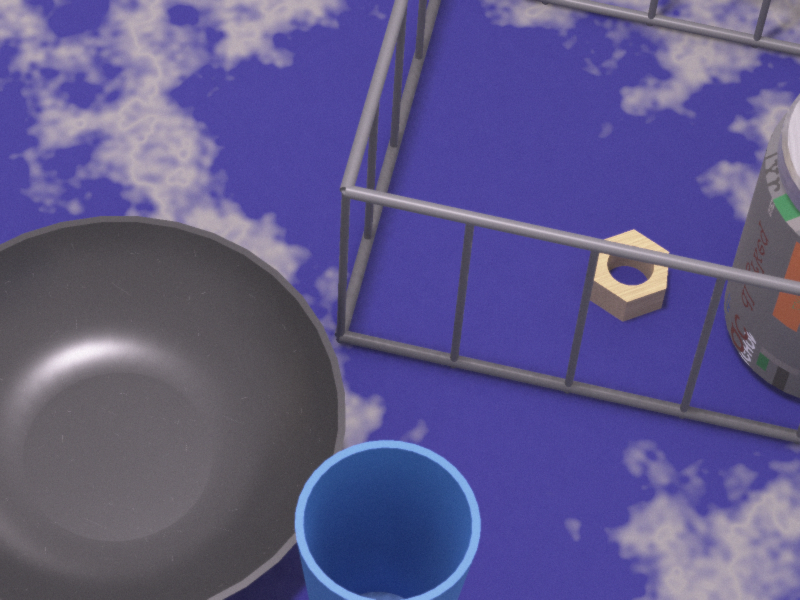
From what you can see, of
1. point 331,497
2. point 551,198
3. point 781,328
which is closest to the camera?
point 331,497

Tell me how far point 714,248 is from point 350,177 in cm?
20.6

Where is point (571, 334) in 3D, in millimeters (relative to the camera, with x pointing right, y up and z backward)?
(74, -15, -1084)

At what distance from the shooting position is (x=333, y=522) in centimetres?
95.5

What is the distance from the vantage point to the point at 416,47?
3.744 feet

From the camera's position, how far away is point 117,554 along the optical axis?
1.02 m

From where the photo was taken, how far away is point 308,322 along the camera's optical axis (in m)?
1.04

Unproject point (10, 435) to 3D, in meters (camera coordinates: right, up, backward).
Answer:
(-0.161, -0.056, -1.043)

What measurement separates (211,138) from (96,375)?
0.13 meters

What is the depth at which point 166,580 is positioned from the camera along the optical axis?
39.56 inches

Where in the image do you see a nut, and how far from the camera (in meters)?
[628,295], 1.075 meters

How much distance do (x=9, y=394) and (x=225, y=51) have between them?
20.2 centimetres

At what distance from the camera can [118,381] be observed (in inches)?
41.68

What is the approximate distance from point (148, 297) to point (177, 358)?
0.03 meters

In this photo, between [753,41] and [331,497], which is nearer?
[331,497]

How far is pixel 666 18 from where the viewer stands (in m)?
1.17

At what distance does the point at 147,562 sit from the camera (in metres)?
1.02

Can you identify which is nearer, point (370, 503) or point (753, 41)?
point (370, 503)
